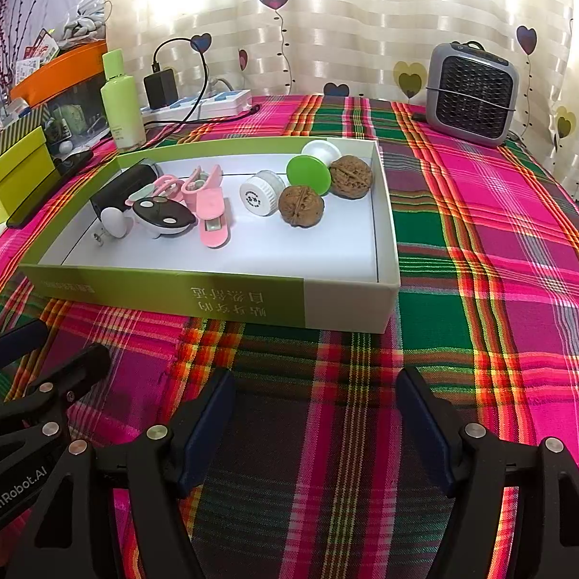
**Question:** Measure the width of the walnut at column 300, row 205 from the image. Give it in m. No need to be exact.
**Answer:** 0.03

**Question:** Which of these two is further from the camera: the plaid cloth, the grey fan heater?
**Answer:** grey fan heater

